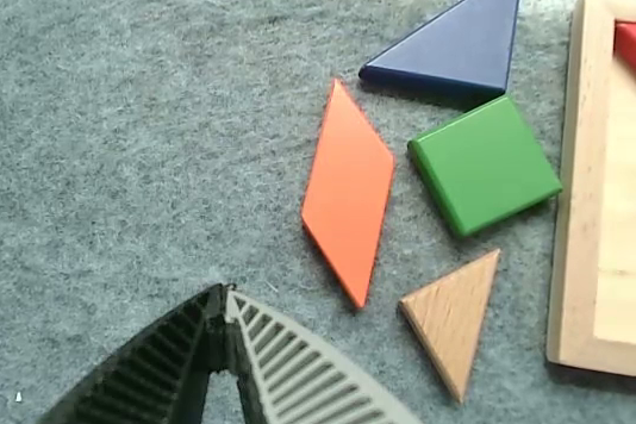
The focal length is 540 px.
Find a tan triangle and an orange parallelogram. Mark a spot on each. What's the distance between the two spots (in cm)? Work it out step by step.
Tan triangle: pixel (443, 311), depth: about 16.4 cm
Orange parallelogram: pixel (351, 174), depth: about 17.1 cm
Offset across the image: about 5.0 cm
Depth offset = 17.1 - 16.4 = 0.7 cm
Distance = sqrt(offset across the image^2 + depth offset^2) = sqrt(5.0^2 + 0.7^2) = 5.0 cm
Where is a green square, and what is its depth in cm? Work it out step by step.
Location: (484, 167)
Edge pixels: (431, 192), (536, 141)
Size in the image = sqrt((536 - 431)^2 + (192 - 141)^2) = 117 px
True size: about 3.6 cm
Depth = focal length * true size / size in the image = 540 * 3.6 / 117 = 16.6 cm
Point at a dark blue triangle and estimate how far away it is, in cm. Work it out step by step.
Location: (457, 55)
Edge pixels: (439, 15), (493, 97)
Size in the image = sqrt((493 - 439)^2 + (97 - 15)^2) = 98 px
True size: about 3.2 cm
Depth = focal length * true size / size in the image = 540 * 3.2 / 98 = 17.6 cm
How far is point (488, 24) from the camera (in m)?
0.177
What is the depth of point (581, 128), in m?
0.170
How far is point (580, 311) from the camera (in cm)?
16.2
